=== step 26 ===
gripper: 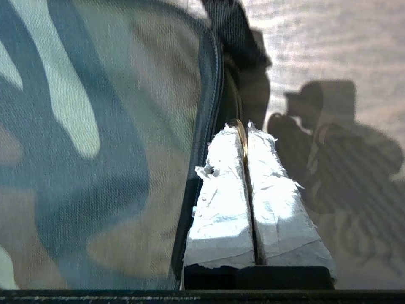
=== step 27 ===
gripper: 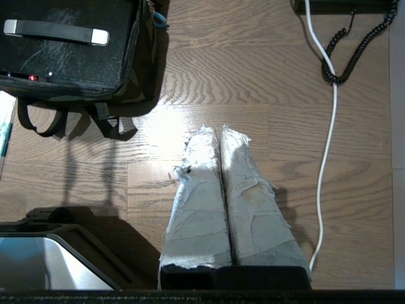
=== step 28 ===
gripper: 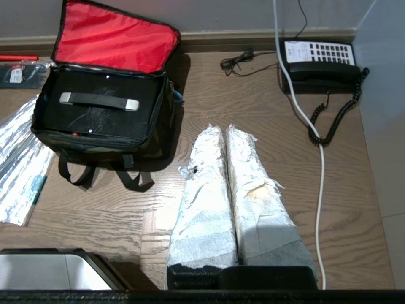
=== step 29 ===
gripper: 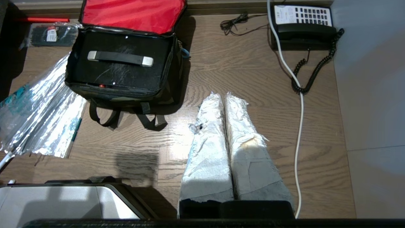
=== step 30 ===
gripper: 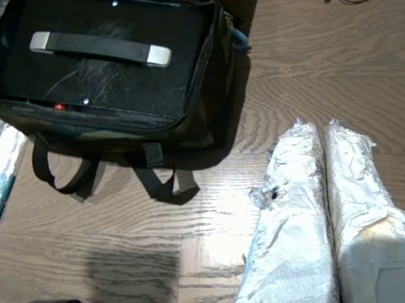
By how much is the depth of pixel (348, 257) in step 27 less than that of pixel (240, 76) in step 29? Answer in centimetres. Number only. 11.3
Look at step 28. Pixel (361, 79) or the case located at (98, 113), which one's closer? case located at (98, 113)
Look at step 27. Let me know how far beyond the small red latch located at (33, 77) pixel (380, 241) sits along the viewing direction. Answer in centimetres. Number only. 14.2
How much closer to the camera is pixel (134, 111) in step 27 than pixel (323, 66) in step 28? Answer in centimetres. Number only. 10.7
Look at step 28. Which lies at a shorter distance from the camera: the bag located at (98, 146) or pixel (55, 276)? pixel (55, 276)
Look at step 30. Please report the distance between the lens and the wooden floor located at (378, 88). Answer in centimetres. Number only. 71.2
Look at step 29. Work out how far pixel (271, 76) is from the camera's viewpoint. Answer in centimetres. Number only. 73.8
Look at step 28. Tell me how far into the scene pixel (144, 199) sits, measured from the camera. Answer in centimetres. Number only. 73.1
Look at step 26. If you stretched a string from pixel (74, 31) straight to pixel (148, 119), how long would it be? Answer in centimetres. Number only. 5.7
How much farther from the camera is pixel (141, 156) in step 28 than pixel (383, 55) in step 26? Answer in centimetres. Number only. 42.3
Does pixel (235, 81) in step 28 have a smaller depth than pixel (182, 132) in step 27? no
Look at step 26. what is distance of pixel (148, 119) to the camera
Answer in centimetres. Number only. 14.2
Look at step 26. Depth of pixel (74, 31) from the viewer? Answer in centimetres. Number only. 14.0
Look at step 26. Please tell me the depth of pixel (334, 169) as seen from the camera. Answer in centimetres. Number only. 28.8
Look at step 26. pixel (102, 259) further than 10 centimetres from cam yes
